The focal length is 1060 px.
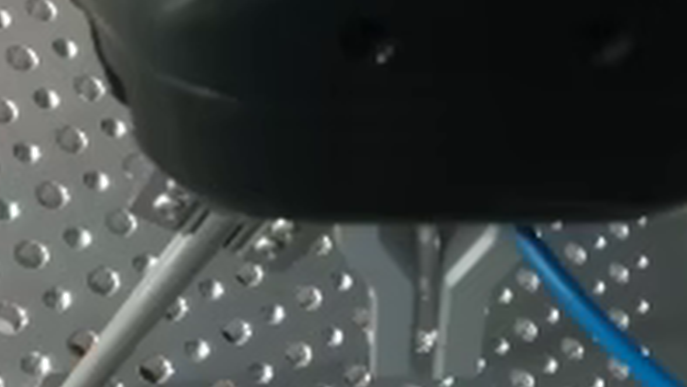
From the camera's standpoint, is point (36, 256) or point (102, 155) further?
point (102, 155)

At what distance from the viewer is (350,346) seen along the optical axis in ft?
1.05

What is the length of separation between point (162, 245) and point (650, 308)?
190mm

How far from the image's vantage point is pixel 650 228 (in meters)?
0.41

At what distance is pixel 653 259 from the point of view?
405 millimetres

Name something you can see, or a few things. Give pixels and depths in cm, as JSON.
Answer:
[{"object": "upright post", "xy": [127, 312], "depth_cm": 21.4}]

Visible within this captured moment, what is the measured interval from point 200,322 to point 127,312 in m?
0.09

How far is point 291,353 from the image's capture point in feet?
1.03

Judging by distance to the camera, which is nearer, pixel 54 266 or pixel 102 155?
pixel 54 266

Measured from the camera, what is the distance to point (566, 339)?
36.4 cm

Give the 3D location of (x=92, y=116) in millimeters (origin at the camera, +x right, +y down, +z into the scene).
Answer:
(-74, -22, 315)

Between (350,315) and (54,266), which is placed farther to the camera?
(350,315)

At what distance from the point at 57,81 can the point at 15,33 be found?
19 millimetres

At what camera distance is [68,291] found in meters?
0.28

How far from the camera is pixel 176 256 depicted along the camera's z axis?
0.633 ft

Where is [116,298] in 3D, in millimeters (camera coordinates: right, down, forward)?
(-62, 29, 290)

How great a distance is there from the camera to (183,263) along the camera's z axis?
0.638 ft

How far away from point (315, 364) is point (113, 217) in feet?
0.24
